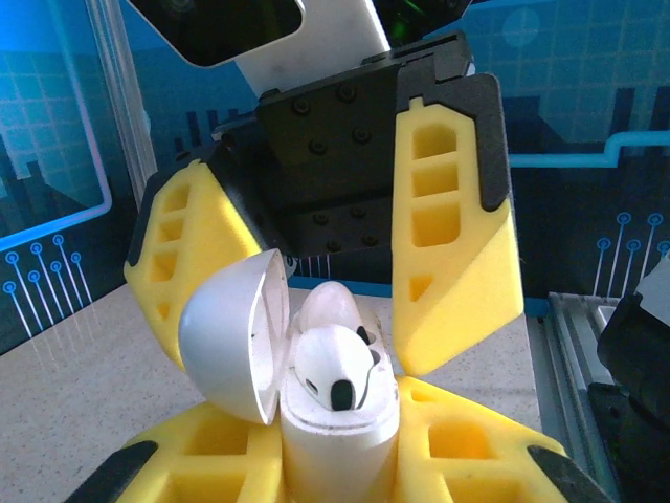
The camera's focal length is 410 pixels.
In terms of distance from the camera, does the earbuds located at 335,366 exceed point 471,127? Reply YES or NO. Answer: NO.
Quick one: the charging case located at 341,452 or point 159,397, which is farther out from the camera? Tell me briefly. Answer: Point 159,397.
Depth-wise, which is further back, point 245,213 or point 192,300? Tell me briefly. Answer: Point 245,213 is the farther one.
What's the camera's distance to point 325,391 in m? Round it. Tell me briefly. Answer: Approximately 0.06 meters.
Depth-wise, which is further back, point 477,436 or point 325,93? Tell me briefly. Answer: Point 325,93 sits farther back.
